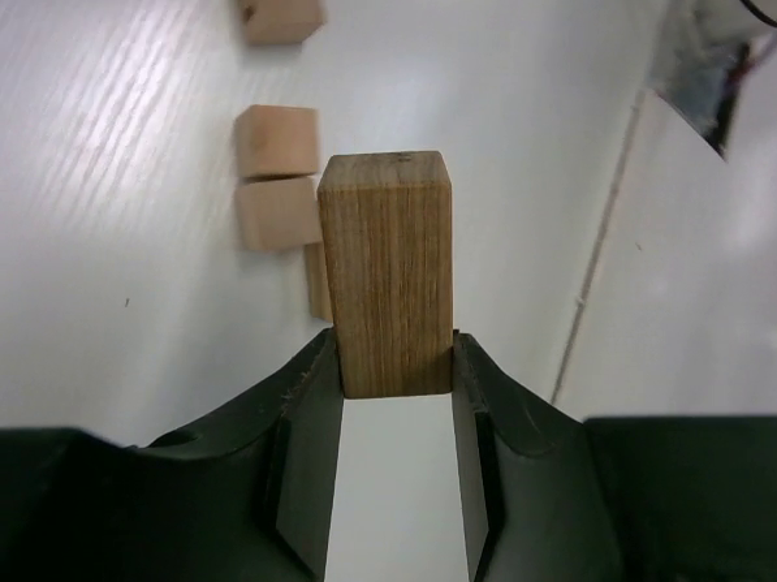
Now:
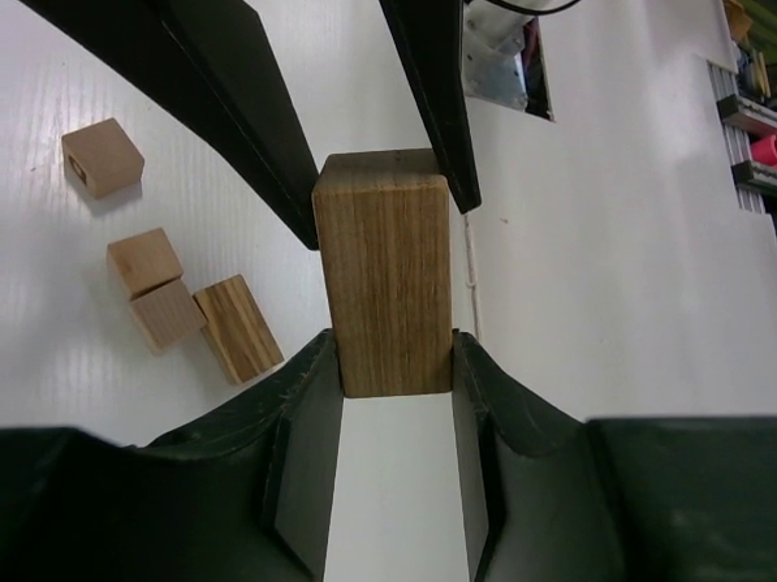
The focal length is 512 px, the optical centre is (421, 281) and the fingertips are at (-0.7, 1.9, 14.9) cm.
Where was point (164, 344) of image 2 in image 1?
[269, 246]
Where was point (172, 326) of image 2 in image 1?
[283, 229]
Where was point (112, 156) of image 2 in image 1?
[294, 3]
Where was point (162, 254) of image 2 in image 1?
[303, 141]
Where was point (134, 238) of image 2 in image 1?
[283, 110]
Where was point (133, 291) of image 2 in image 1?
[256, 171]
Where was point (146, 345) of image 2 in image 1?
[244, 238]
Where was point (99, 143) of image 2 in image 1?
out of view
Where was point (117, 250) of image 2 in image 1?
[260, 117]
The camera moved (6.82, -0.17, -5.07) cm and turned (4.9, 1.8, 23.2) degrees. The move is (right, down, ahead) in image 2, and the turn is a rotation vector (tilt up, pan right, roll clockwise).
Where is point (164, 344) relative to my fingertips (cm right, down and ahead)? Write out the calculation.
In image 1: (269, 246)
Lens distortion: small
Corrected for the turn = (269, 246) rotated by (-4.9, -1.8, -23.2) degrees = (259, 355)
Parallax in x = 259 − 164 = 95 px
Pixels from centre = 259 − 421 = -162 px
Depth = (focal length × move right − pixels from centre × move ahead) ÷ parallax = (512 × 6.82 − (-162) × (-5.07)) ÷ 95 = (3491.84 − 821.34) ÷ 95 = 2670.5 ÷ 95 = 28.1 cm
Right of the camera = (x − centre x) × depth ÷ focal length = (164 − 421) × 28.1 ÷ 512 = -14.1 cm
Down from the camera = (y − centre y) × depth ÷ focal length = (344 − 281) × 28.1 ÷ 512 = 3.5 cm
Offset = (right, down, depth) − fingertips = (-14.1, 3.5, 28.1) − (-0.7, 1.9, 14.9) = (-13.4, 1.6, 13.2) cm
If I closed now, would that point be between the fingertips? no
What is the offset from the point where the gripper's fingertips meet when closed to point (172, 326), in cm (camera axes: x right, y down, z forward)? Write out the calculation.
In image 1: (283, 229)
Lens distortion: small
Corrected for the turn = (283, 229) rotated by (-4.9, -1.8, -23.2) degrees = (265, 334)
Parallax in x = 265 − 172 = 93 px
Pixels from centre = 265 − 421 = -156 px
Depth = (focal length × move right − pixels from centre × move ahead) ÷ parallax = (512 × 6.82 − (-156) × (-5.07)) ÷ 93 = (3491.84 − 790.92) ÷ 93 = 2700.92 ÷ 93 = 29.0 cm
Right of the camera = (x − centre x) × depth ÷ focal length = (172 − 421) × 29.0 ÷ 512 = -14.1 cm
Down from the camera = (y − centre y) × depth ÷ focal length = (326 − 281) × 29.0 ÷ 512 = 2.5 cm
Offset = (right, down, depth) − fingertips = (-14.1, 2.5, 29.0) − (-0.7, 1.9, 14.9) = (-13.4, 0.6, 14.1) cm
If I closed now, would that point be between the fingertips? no
